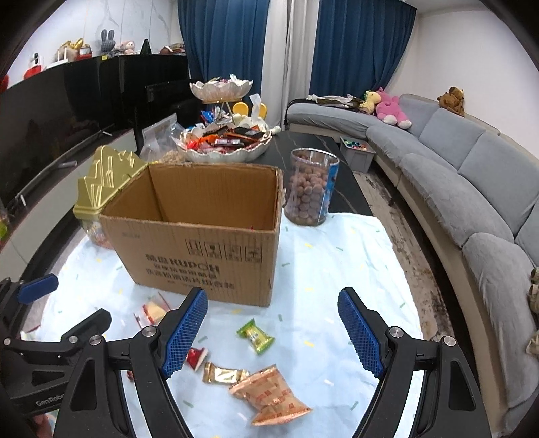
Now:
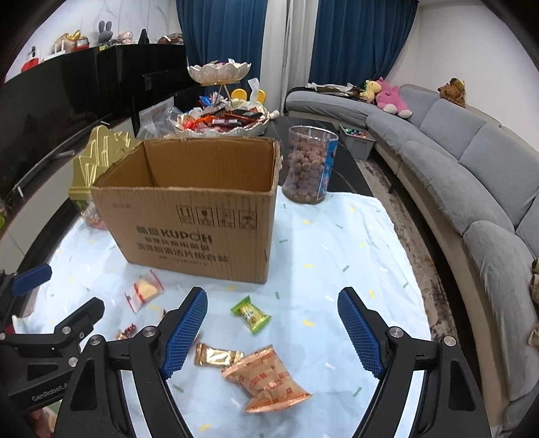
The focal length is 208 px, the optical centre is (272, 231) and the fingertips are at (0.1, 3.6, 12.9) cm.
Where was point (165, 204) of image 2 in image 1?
[174, 237]
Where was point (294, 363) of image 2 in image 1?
[295, 381]
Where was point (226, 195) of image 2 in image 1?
[233, 233]
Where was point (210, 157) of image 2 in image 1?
[214, 184]
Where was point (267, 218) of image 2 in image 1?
[271, 253]
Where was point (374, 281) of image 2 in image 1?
[372, 301]
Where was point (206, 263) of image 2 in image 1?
[213, 289]
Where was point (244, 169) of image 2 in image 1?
[248, 196]
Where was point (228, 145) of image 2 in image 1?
[232, 173]
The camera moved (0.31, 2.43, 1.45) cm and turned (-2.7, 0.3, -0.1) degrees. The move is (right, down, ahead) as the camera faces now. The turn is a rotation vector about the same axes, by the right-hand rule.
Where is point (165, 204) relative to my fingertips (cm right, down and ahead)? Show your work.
Match in image 1: (174, 237)
Lens distortion: too large to triangulate
Depth by eye ≈ 18.7 cm
Right of the camera ≈ -10.7 cm
Down from the camera ≈ -2.8 cm
From the fingertips = (right, down, depth) − fingertips = (-10.7, -2.8, 18.7) − (0.1, 3.6, 12.9) = (-10.8, -6.4, 5.8) cm
Between the fingers? no
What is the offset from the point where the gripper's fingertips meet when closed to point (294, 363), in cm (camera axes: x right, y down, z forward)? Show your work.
Match in image 1: (295, 381)
Lens distortion: too large to triangulate
Depth by eye ≈ 20.6 cm
Right of the camera ≈ 2.5 cm
Down from the camera ≈ 15.4 cm
From the fingertips = (right, down, depth) − fingertips = (2.5, 15.4, 20.6) − (0.1, 3.6, 12.9) = (2.4, 11.8, 7.7) cm
Between the fingers? no
